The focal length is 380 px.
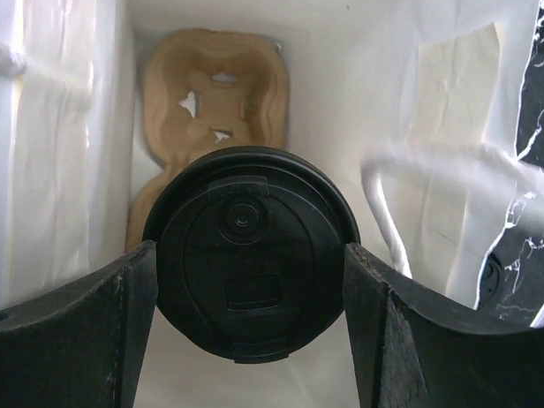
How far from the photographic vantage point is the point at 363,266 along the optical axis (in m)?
0.12

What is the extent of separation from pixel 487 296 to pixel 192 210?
1.227ft

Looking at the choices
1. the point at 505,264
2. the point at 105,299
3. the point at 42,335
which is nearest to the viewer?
the point at 42,335

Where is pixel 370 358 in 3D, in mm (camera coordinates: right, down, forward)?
(28, 44, 108)

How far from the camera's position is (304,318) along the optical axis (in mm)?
146

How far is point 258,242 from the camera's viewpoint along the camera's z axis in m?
0.14

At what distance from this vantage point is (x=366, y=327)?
0.362 feet

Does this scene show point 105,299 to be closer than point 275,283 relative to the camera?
Yes

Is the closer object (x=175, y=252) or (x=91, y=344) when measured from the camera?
(x=91, y=344)

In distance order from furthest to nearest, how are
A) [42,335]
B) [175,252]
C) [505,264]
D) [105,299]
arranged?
1. [505,264]
2. [175,252]
3. [105,299]
4. [42,335]

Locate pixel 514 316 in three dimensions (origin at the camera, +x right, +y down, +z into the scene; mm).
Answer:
(294, 136, 460)

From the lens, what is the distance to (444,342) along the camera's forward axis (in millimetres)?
64

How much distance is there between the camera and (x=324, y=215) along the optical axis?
13.9 centimetres

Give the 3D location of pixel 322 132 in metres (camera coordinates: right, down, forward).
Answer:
(0.052, -0.074, 0.395)

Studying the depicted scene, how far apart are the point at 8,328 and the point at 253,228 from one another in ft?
0.28

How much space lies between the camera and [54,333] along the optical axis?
0.237 ft

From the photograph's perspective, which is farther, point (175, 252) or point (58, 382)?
point (175, 252)

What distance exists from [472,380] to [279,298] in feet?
0.30

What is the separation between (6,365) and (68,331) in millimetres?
19

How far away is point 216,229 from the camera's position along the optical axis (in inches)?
5.39

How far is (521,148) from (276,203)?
1.344 feet

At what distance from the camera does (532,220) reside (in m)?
0.45
